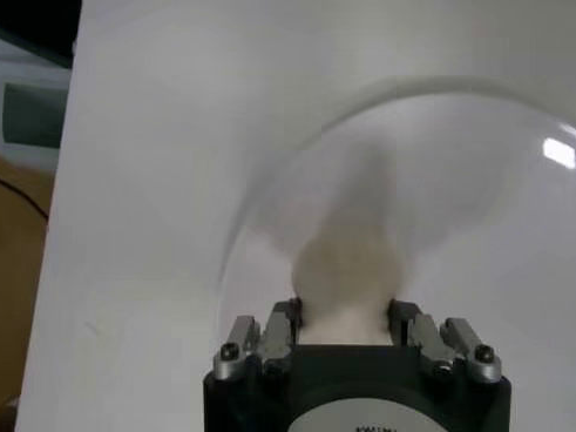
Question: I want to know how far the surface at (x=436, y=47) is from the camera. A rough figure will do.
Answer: 11 inches.

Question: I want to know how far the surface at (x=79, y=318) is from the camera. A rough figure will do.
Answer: 11 inches.

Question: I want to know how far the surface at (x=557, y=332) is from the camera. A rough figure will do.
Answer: 10 inches.

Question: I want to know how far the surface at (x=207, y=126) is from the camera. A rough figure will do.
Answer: 11 inches.

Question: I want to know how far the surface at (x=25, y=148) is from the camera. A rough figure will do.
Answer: 34 inches.

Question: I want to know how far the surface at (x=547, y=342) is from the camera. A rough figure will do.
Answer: 10 inches.

